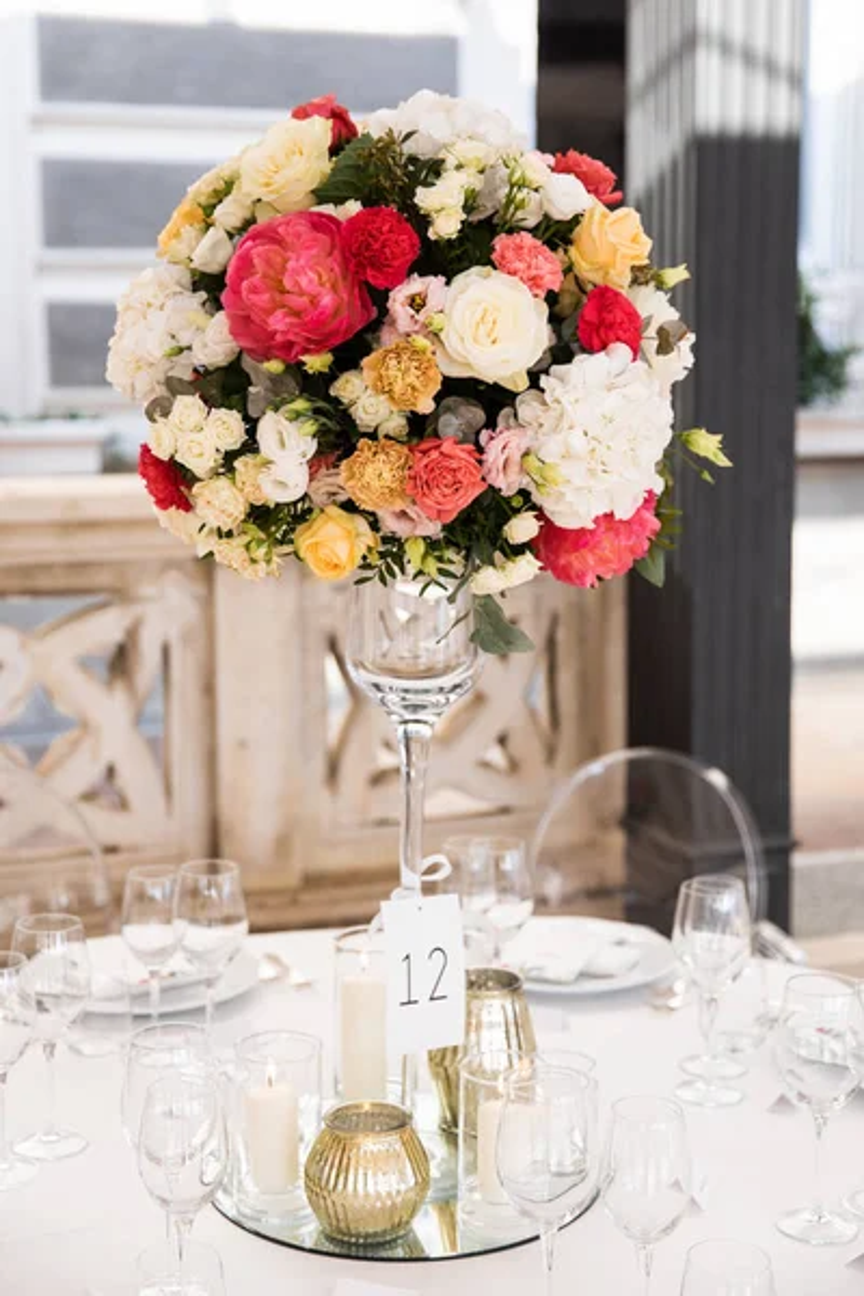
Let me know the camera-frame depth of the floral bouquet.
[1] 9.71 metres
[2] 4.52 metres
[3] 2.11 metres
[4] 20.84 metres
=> 3
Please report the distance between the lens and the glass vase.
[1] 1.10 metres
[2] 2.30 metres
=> 2
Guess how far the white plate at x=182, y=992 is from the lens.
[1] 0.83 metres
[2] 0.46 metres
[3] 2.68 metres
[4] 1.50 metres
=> 3
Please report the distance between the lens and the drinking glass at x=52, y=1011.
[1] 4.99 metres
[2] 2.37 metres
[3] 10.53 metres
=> 2
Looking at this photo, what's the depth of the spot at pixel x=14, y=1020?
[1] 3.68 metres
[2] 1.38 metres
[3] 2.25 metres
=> 3
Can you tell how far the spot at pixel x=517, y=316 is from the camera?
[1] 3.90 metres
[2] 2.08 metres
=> 2
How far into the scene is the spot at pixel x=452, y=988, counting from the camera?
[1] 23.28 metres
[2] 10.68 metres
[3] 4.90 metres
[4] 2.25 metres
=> 4
